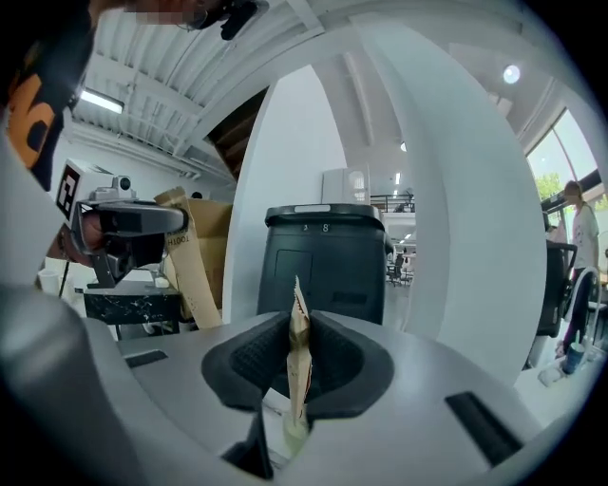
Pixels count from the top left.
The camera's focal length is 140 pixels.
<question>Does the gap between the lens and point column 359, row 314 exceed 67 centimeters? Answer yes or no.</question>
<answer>No.</answer>
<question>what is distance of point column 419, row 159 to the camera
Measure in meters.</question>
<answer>Approximately 0.235 meters.</answer>
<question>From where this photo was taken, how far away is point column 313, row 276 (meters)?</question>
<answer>Approximately 0.511 meters.</answer>
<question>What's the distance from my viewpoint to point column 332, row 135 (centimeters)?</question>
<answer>Approximately 188.0 centimeters.</answer>
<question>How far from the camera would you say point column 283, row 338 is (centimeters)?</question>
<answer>Approximately 9.3 centimeters.</answer>
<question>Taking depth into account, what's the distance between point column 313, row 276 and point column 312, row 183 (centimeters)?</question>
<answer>Approximately 114.5 centimeters.</answer>
